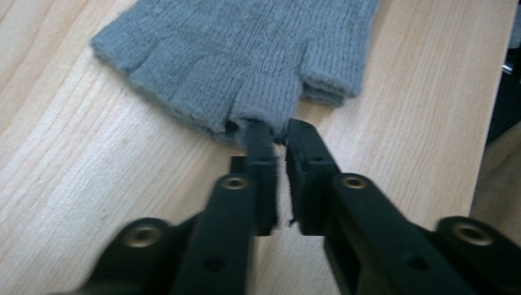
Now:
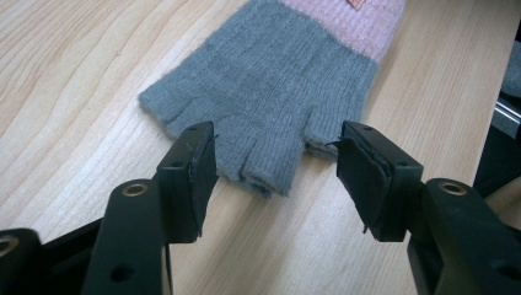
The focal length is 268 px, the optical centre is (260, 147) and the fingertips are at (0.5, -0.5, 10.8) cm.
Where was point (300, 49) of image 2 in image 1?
out of view
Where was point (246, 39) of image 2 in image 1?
out of view
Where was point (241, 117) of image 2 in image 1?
[221, 56]
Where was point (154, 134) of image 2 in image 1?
[117, 89]
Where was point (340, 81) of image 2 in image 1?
[339, 8]
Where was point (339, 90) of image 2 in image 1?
[338, 18]
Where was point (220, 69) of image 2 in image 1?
[190, 1]
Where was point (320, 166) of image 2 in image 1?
[319, 114]
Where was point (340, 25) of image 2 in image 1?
out of view
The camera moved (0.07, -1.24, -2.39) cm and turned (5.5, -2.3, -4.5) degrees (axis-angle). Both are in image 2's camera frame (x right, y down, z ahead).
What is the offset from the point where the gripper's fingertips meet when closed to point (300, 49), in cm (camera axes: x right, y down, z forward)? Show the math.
In image 1: out of view, so can't triangulate
Estimated depth ≈ 15.6 cm
Right of the camera = (x − centre x) × depth / focal length = (300 − 260) × 15.6 / 268 = 2.3 cm
Down from the camera = (y − centre y) × depth / focal length = (49 − 147) × 15.6 / 268 = -5.7 cm
Offset = (right, down, depth) − fingertips = (2.3, -5.7, 15.6) − (0.5, -0.5, 10.8) = (1.8, -5.2, 4.8) cm
Between the fingers? no
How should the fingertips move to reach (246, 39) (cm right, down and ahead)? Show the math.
In image 1: out of view, so can't triangulate
Estimated depth ≈ 16.1 cm
Right of the camera = (x − centre x) × depth / focal length = (246 − 260) × 16.1 / 268 = -0.8 cm
Down from the camera = (y − centre y) × depth / focal length = (39 − 147) × 16.1 / 268 = -6.5 cm
Offset = (right, down, depth) − fingertips = (-0.8, -6.5, 16.1) − (0.5, -0.5, 10.8) = (-1.3, -6.0, 5.3) cm
Between the fingers? no
